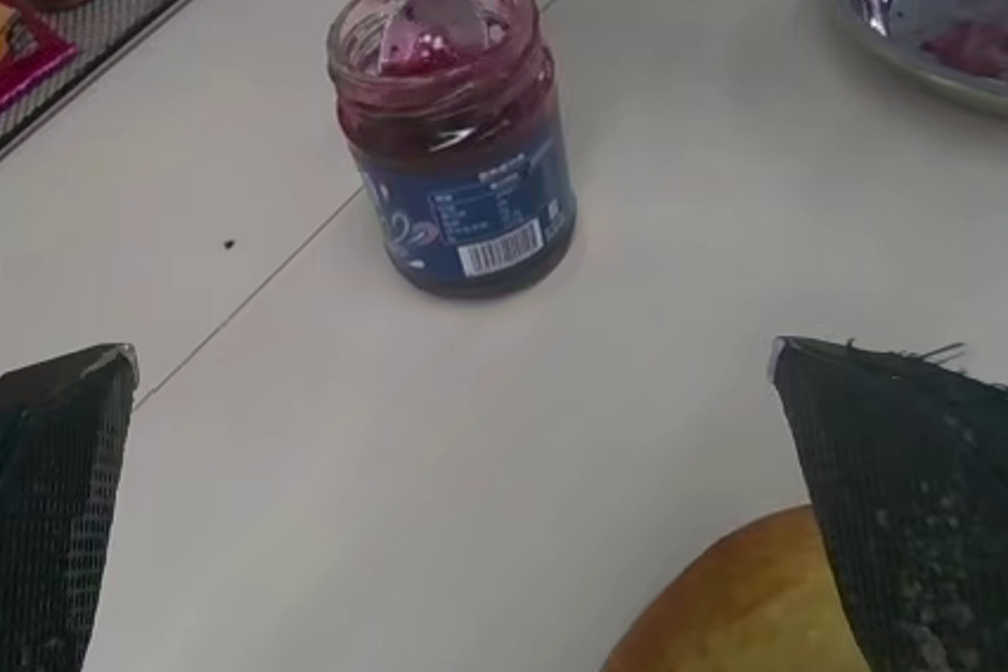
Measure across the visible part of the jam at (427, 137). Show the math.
True size ≈ 5.3 cm
Endpoints: (352, 152), (557, 113)
Size in the image = √((557 − 352)² + (152 − 113)²) = 209 px
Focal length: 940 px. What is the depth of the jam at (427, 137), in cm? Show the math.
Depth = focal length × true size ÷ size in the image = 940 × 5.3 ÷ 209 = 23.8 cm
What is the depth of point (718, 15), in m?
0.330
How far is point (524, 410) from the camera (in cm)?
24.7
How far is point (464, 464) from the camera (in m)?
0.241
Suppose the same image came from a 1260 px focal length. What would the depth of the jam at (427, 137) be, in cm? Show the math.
Depth = focal length × true size ÷ size in the image = 1260 × 5.3 ÷ 209 = 32.0 cm
